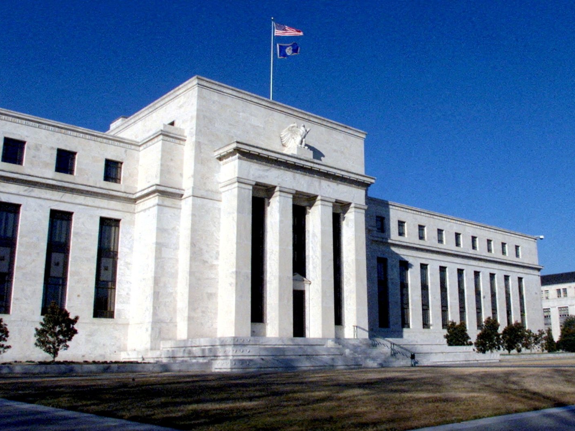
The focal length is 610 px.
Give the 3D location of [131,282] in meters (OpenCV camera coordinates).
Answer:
(-9.99, 4.28, 39.23)

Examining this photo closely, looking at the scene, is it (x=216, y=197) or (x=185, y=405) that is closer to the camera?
(x=185, y=405)

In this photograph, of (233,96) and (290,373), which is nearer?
(290,373)

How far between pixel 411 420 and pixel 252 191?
2805cm

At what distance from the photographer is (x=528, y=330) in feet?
200

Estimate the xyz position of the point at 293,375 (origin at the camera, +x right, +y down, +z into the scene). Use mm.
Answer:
(255, 6452, 24561)

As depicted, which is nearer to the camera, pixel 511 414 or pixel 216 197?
pixel 511 414

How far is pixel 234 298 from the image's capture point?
36.3 meters

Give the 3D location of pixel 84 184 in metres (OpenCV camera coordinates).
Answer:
(-12.63, -1.94, 38.11)

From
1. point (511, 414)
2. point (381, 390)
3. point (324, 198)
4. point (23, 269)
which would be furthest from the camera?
point (324, 198)

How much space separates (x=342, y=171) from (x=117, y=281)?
16867mm

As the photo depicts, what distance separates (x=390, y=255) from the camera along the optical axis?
57306 millimetres

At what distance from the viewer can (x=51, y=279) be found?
36215 mm

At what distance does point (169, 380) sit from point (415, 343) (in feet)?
83.2

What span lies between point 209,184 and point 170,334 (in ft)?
31.9

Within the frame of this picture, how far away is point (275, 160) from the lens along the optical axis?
39542mm

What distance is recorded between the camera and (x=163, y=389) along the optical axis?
17508 millimetres

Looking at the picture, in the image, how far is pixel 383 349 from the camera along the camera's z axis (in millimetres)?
39873

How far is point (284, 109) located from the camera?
44786 mm

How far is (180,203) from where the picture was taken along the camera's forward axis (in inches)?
1550

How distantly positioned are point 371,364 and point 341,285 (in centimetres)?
886

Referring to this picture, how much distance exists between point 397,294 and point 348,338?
17811mm

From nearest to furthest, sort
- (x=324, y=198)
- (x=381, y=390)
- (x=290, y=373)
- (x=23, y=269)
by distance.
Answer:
1. (x=381, y=390)
2. (x=290, y=373)
3. (x=23, y=269)
4. (x=324, y=198)
